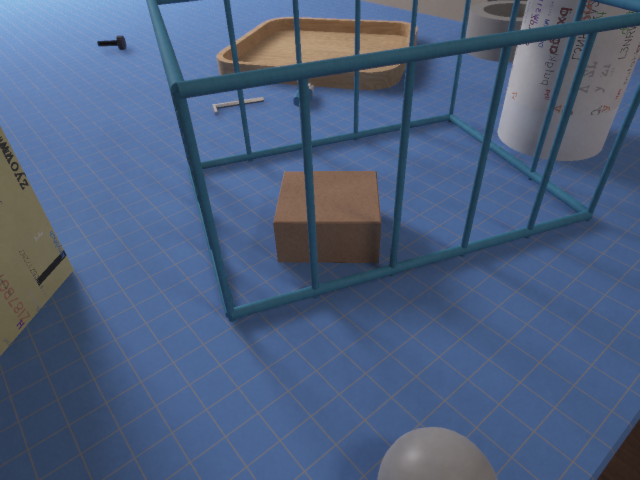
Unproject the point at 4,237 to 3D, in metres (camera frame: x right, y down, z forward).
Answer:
(-0.165, -0.001, 0.239)

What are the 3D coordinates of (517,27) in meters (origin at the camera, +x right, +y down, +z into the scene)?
(0.235, -0.253, 0.543)

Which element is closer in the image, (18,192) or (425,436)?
(425,436)

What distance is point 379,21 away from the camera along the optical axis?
2.181ft

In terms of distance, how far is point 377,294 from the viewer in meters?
0.269

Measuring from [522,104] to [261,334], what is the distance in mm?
286

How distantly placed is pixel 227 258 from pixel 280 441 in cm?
13.1

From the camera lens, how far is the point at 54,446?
0.203 metres

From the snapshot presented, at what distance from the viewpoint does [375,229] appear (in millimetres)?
272

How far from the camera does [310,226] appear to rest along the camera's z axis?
9.23 inches

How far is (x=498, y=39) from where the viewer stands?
0.674ft

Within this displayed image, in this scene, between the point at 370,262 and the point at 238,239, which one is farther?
the point at 238,239

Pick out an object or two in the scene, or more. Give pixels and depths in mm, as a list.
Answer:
- hex key (234, 103): 490 mm
- tray (320, 46): 638 mm

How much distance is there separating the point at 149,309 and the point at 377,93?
0.355 metres

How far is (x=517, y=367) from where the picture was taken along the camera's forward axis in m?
0.227

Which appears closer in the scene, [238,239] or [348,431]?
[348,431]

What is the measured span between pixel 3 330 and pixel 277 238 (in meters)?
0.155

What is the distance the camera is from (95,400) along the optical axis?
0.220 m
